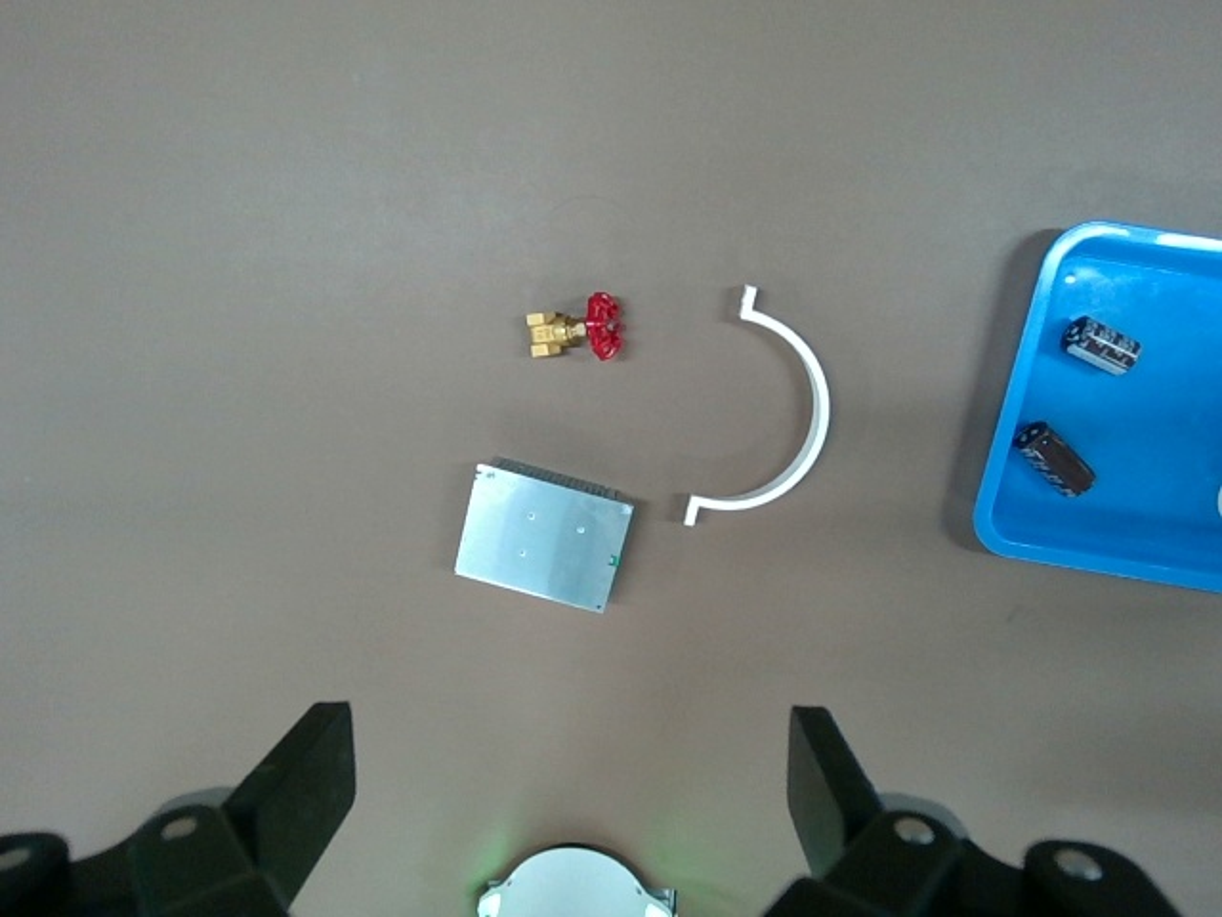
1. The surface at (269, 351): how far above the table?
Approximately 0.0cm
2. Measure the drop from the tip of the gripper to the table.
Approximately 46.5cm
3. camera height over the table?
Approximately 61.1cm
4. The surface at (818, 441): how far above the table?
Approximately 2.6cm
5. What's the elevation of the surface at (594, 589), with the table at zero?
Approximately 3.7cm
